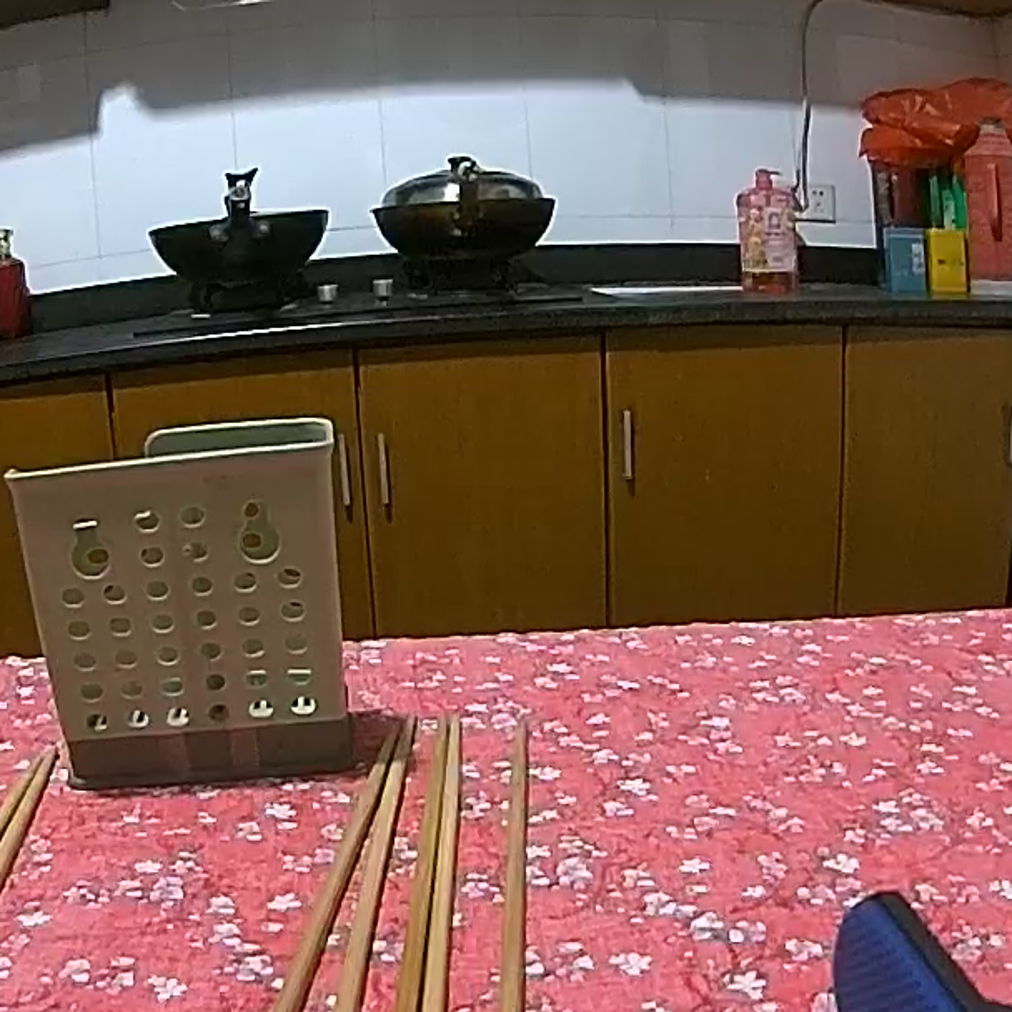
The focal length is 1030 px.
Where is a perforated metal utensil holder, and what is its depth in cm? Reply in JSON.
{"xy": [183, 566], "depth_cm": 40.6}
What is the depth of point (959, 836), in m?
0.351
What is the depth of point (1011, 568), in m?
1.692
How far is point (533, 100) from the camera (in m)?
1.907
